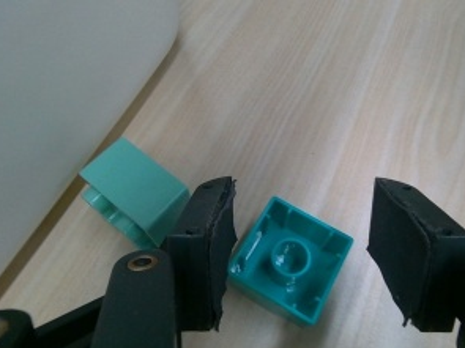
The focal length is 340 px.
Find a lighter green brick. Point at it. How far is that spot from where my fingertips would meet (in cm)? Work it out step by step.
Where the fingertips would meet: at (303, 211), depth: about 11.4 cm
Lighter green brick: at (133, 196), depth: about 10.8 cm
Forward = object depth - fingertip depth = 10.8 - 11.4 = -0.6 cm
Right of the fingertips: about -5.4 cm
Down from the fingertips: about -0.5 cm
Straight-line distance = sqrt(forward^2 + right^2 + down^2) = sqrt((-0.6)^2 + (-5.4)^2 + (-0.5)^2) = 5.5 cm
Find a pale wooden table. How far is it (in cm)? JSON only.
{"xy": [413, 95], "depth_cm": 17.7}
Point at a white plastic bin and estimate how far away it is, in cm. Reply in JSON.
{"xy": [19, 118], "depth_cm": 9.6}
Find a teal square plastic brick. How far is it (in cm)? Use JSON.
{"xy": [292, 260], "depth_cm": 12.5}
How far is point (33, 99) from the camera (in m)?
0.10
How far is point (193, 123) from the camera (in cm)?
16.0
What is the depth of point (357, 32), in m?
0.20
